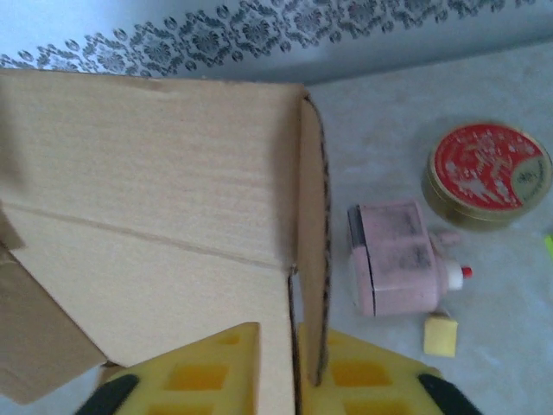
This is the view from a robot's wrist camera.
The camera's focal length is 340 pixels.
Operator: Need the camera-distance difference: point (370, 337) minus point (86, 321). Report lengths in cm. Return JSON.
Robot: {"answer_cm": 9.6}
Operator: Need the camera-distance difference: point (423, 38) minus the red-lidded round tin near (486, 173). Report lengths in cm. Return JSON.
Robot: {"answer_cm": 11.1}
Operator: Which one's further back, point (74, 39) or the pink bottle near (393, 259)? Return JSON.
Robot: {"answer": "point (74, 39)"}
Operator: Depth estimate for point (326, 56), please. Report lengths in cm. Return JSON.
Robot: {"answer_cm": 41.8}
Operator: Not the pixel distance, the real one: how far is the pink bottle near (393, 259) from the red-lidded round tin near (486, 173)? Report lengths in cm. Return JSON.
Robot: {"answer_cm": 12.2}
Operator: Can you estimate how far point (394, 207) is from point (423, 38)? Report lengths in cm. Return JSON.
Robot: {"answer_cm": 25.4}
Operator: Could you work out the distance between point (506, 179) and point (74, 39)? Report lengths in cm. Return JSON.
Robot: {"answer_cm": 46.4}
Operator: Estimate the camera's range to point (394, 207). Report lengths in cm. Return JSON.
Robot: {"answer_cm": 27.5}
